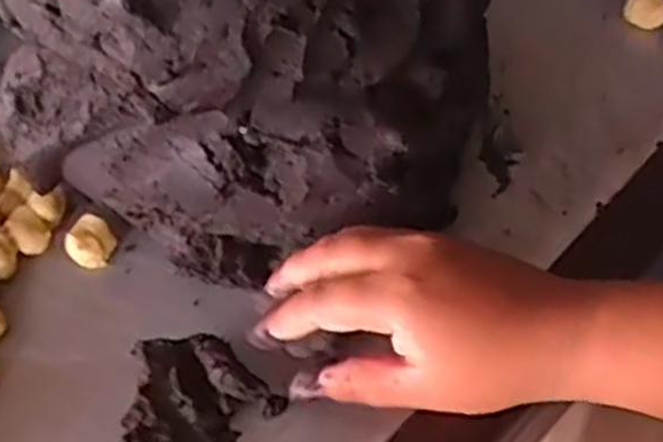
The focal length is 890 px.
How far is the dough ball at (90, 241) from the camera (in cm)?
49.2
